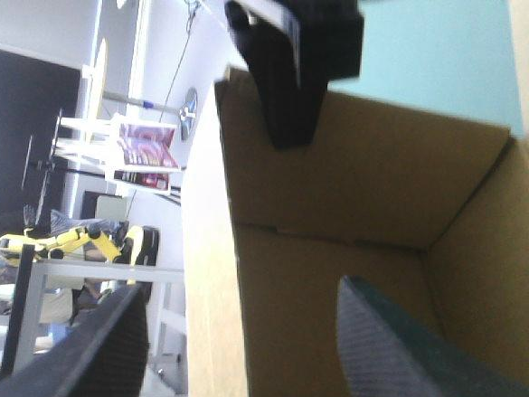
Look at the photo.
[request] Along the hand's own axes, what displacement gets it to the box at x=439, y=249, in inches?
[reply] 5.4 in to the right, then 2.8 in down, then 6.7 in forward.
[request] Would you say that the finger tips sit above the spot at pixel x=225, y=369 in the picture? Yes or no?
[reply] Yes.
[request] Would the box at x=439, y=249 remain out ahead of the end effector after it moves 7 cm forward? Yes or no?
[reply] Yes.
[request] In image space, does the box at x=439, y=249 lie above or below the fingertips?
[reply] Above.
